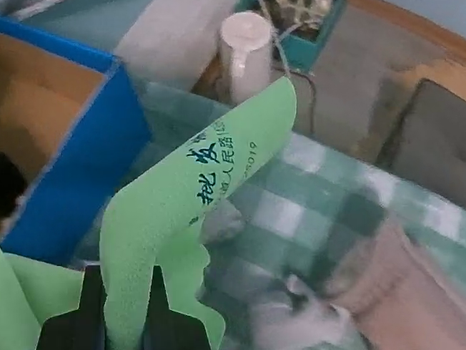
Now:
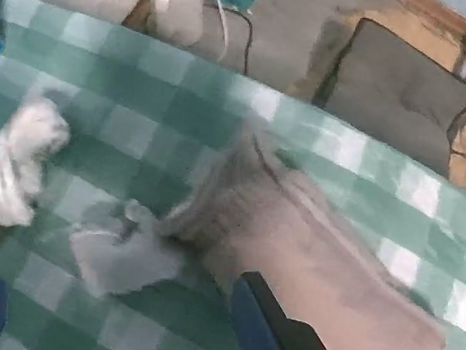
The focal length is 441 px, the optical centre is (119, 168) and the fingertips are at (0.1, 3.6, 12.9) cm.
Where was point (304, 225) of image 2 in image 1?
[430, 289]
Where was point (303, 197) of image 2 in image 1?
[427, 267]
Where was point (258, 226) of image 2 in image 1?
[399, 294]
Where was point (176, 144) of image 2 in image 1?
[319, 225]
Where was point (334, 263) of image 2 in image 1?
[449, 316]
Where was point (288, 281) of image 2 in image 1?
[419, 334]
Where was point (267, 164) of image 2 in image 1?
[404, 245]
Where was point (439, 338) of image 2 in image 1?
out of view
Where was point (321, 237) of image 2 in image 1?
[441, 298]
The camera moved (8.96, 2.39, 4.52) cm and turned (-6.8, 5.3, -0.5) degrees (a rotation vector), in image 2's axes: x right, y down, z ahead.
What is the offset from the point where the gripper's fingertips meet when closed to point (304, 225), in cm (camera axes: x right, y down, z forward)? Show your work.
Match in image 1: (430, 289)
Lens distortion: too large to triangulate
Estimated depth ≈ 21.8 cm
Right of the camera ≈ 9.8 cm
Down from the camera ≈ 3.0 cm
From the fingertips = (right, down, depth) - fingertips = (9.8, 3.0, 21.8) - (0.1, 3.6, 12.9) = (9.7, -0.6, 8.9) cm
Between the fingers? no
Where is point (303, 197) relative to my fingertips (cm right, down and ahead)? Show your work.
Match in image 1: (427, 267)
Lens distortion: too large to triangulate
Estimated depth ≈ 22.7 cm
Right of the camera ≈ 10.1 cm
Down from the camera ≈ 1.6 cm
From the fingertips = (right, down, depth) - fingertips = (10.1, 1.6, 22.7) - (0.1, 3.6, 12.9) = (10.0, -2.0, 9.8) cm
Between the fingers? no
